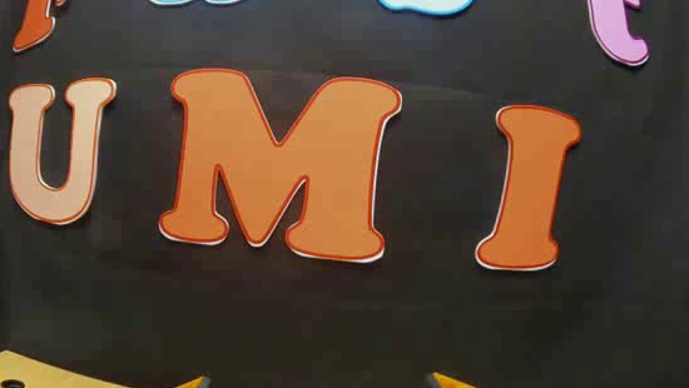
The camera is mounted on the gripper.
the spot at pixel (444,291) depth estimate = 24.6 in
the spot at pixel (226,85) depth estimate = 23.0 in
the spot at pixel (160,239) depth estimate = 24.1 in
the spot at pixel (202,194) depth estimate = 23.5 in
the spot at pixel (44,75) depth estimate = 23.3 in
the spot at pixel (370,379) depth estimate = 25.2 in
